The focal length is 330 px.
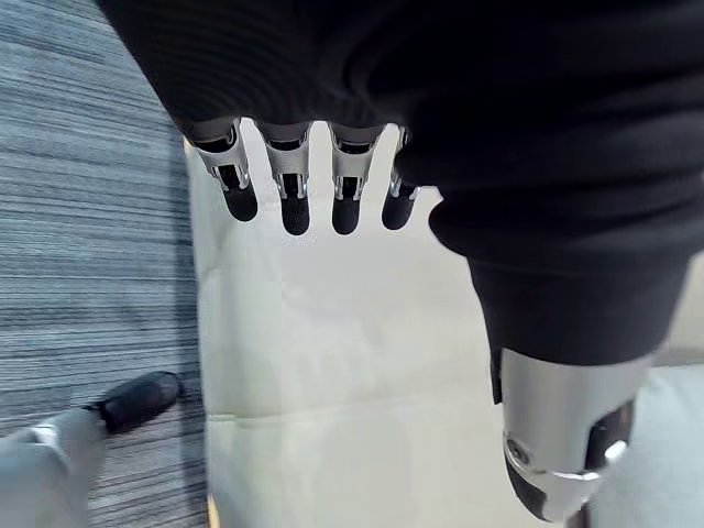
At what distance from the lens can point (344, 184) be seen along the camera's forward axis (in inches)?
6.12

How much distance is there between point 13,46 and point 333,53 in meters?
0.846

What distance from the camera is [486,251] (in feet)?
0.202

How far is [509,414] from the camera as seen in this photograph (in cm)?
7.7

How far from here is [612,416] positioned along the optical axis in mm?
65

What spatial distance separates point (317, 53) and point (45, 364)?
65.7 centimetres

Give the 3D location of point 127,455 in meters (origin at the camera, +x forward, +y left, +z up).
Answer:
(0.516, 0.363, -0.281)

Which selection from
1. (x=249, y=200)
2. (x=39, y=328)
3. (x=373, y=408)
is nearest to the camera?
(x=249, y=200)

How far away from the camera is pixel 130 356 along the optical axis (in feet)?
1.792

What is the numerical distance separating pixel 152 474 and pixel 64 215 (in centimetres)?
44.4

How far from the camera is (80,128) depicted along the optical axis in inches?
22.88

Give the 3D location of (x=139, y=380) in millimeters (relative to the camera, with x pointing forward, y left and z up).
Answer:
(538, 358, -170)

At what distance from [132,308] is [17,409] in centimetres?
19.5

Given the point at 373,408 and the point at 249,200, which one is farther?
the point at 373,408

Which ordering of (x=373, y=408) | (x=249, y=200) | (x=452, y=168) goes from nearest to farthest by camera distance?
1. (x=452, y=168)
2. (x=249, y=200)
3. (x=373, y=408)

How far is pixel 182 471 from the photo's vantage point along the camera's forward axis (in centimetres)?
54.4

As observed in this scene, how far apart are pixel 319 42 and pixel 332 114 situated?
2.4 centimetres

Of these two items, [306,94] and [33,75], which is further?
[33,75]

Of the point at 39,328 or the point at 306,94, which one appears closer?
the point at 306,94

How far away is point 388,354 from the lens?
0.298 metres

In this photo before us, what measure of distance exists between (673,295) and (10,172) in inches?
31.05

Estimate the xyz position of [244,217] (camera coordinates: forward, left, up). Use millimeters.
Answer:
(160, 56, 27)

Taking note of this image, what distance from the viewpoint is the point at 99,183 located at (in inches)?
22.78
